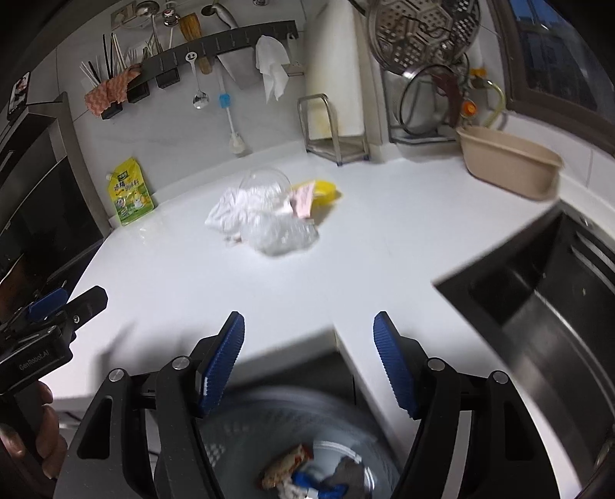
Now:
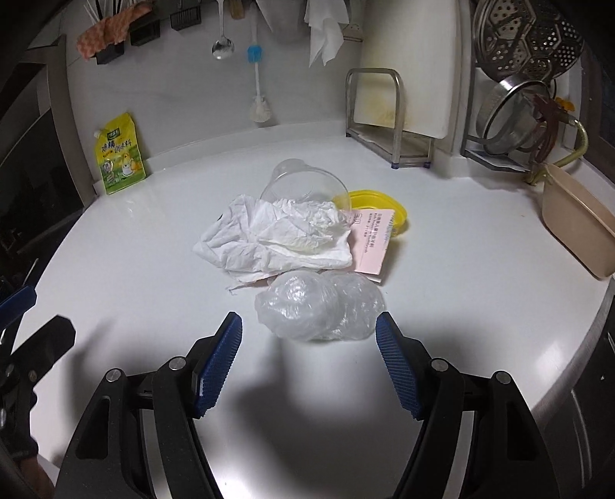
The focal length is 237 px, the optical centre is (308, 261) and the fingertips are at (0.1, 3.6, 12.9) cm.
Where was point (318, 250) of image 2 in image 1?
[273, 209]
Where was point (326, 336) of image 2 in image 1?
[280, 247]
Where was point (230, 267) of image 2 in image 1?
[226, 229]
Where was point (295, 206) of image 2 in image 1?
[257, 188]
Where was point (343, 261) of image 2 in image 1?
[287, 212]
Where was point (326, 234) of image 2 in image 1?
[276, 199]
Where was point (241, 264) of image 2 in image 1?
[232, 225]
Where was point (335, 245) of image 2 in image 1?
[283, 205]
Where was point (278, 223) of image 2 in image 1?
[249, 198]
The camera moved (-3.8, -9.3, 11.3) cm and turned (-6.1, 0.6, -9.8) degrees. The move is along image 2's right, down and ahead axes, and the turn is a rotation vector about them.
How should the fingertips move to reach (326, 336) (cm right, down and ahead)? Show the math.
Match in image 1: (280, 247)
Lens distortion: small
Without the rotation = (280, 247) rotated by (6.1, -0.6, 9.8) degrees = (282, 217)
Shift in y = 217 − 336 = -119 px
Pixels from centre = 217 − 261 = -44 px
Depth = (focal length × move down − pixels from centre × move ahead) / shift = (237 × (-9.3) − (-44) × 11.3) / (-119) = (-2204.1 − (-497.2)) / (-119) = -1706.9 / (-119) = 14.3 cm
Right of the camera ≈ 1.1 cm
Down from the camera ≈ 4.7 cm
From the fingertips = (right, down, depth) − fingertips = (1.1, 4.7, 14.3) − (0.1, 3.6, 12.9) = (1.0, 1.1, 1.4) cm
Is that point where the fingertips would close? maybe
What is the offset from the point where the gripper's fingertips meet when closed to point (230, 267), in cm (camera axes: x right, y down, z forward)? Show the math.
Match in image 1: (226, 229)
Lens distortion: too large to triangulate
Depth by eye ≈ 16.8 cm
Right of the camera ≈ -5.8 cm
Down from the camera ≈ 0.4 cm
From the fingertips = (right, down, depth) − fingertips = (-5.8, 0.4, 16.8) − (0.1, 3.6, 12.9) = (-5.9, -3.2, 3.9) cm
Is that point where the fingertips would close? no
